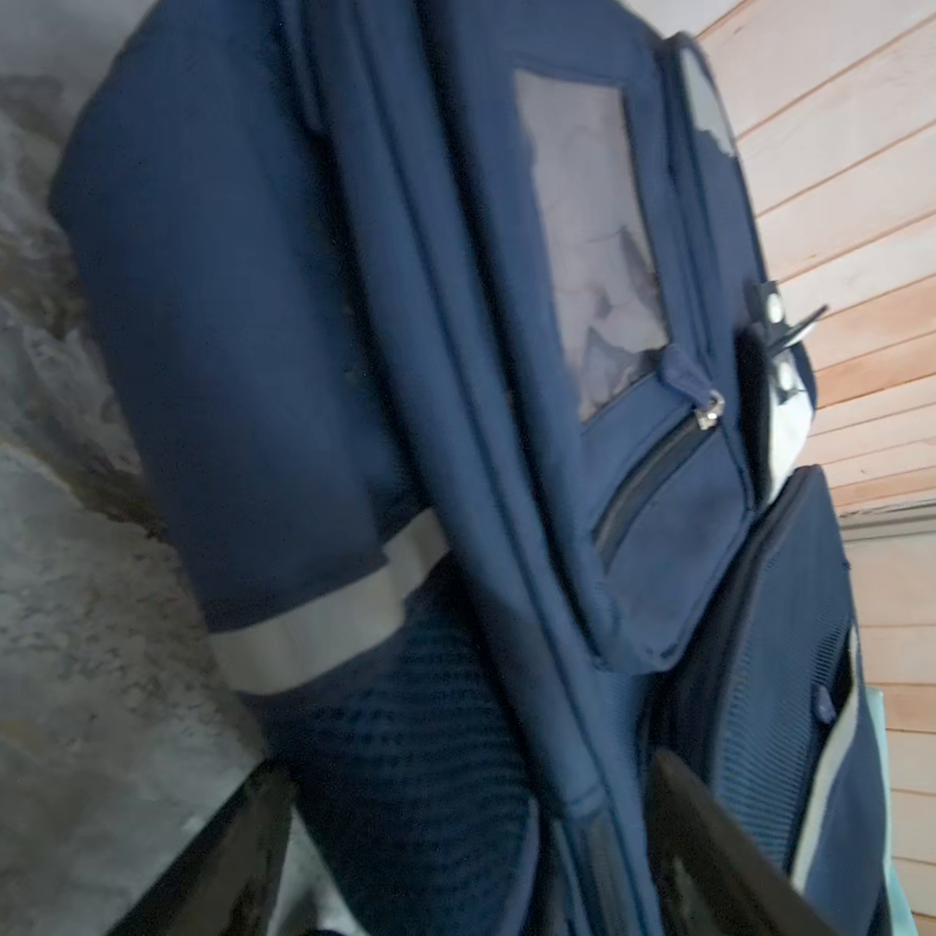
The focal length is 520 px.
(1) Lateral shift needed to align the end effector with the zip seen at <690, 434>?
Solution: right: 75 mm
(2) How far does the bag seen at <451, 352> sit from the gripper fingertips?
Solution: 71 mm
(3) What's the approach distance from the fingertips to the zip seen at <690, 434>?
Solution: 95 mm
